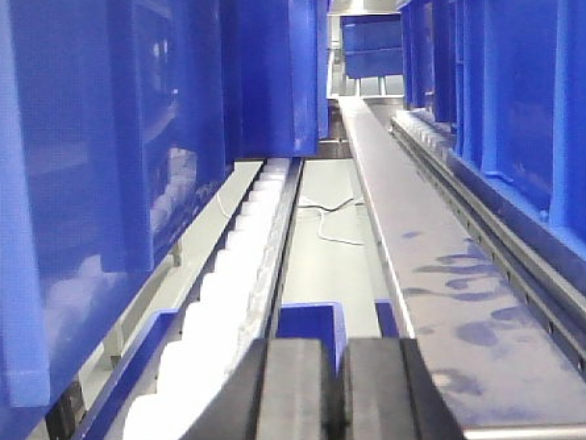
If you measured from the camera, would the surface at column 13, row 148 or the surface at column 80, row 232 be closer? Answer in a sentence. The surface at column 13, row 148 is nearer the lens.
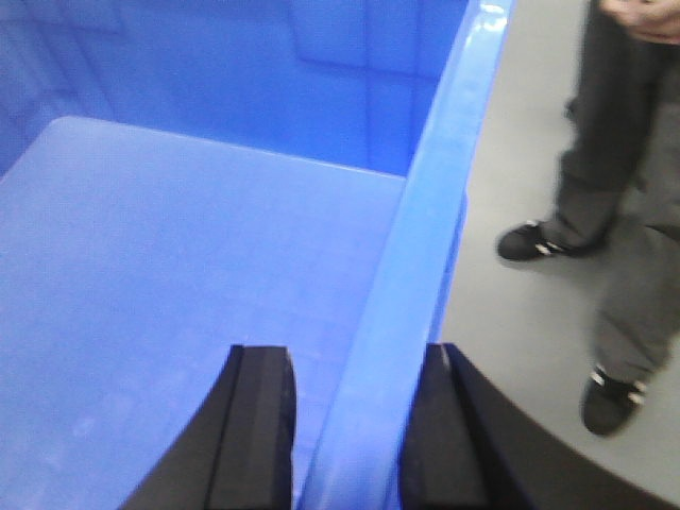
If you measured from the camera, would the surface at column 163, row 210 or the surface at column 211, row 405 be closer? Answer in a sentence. The surface at column 211, row 405 is nearer the lens.
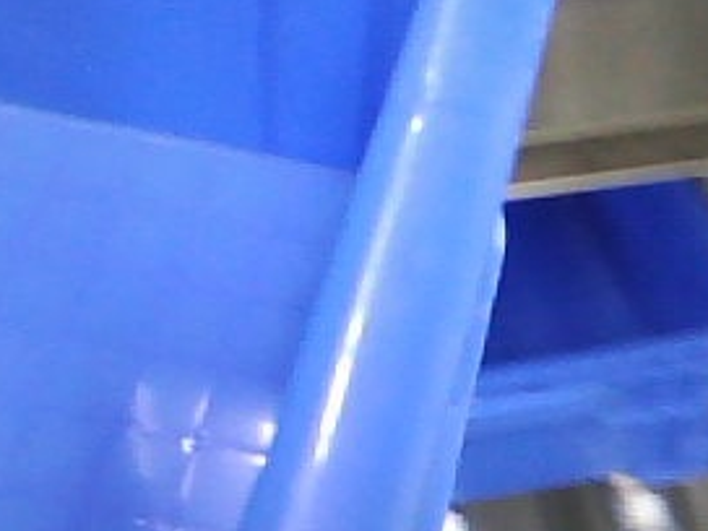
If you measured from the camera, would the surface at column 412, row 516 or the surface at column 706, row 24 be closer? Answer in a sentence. The surface at column 412, row 516 is nearer the lens.
